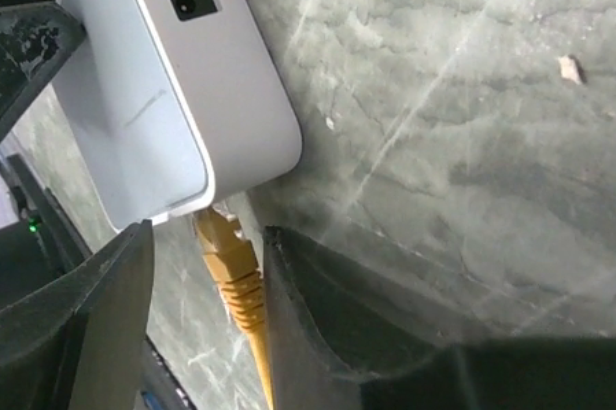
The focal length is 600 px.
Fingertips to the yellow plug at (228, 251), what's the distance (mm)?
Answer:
7
